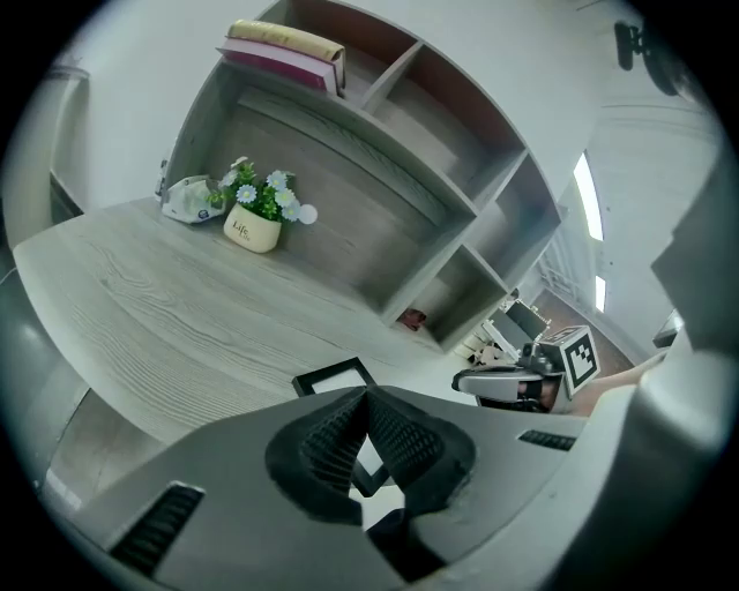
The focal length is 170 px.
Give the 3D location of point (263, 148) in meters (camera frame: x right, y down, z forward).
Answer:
(-0.256, -0.357, 0.305)

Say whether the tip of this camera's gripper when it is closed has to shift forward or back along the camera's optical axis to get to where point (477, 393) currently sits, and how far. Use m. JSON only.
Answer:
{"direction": "forward", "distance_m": 0.065}

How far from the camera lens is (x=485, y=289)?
513mm

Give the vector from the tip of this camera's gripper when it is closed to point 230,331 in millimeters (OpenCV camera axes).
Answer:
(-185, -8, 73)

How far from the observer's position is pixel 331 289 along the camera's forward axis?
432 mm

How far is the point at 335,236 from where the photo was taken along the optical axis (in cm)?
44.4

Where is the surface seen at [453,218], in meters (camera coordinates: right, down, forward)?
(0.211, -0.197, 0.396)

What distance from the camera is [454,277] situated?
54.5 cm

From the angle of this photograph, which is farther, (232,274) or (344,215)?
(344,215)

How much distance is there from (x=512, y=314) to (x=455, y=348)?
2.377m

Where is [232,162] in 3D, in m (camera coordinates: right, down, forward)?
(-0.349, -0.341, 0.307)

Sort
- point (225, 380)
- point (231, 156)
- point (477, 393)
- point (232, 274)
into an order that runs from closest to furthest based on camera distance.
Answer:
point (225, 380) < point (477, 393) < point (232, 274) < point (231, 156)

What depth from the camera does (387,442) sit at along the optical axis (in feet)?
0.243

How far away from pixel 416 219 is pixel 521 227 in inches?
15.26

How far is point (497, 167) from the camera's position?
1.018 feet

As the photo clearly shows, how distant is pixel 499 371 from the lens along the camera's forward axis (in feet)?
0.618

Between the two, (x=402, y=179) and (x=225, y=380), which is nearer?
(x=225, y=380)

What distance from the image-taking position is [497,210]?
433 mm

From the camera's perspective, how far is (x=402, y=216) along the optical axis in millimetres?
435

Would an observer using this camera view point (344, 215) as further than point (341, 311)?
Yes

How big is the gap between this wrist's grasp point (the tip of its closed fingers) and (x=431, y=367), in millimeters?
363

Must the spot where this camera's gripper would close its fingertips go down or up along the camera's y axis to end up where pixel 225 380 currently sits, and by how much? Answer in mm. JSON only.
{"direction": "down", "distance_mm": 35}

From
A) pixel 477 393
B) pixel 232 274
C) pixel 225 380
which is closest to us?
pixel 225 380

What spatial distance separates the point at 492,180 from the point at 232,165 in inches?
22.12

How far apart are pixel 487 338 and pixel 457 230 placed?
9.341ft

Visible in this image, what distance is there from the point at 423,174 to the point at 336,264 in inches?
12.41

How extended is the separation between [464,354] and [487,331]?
21.28 inches
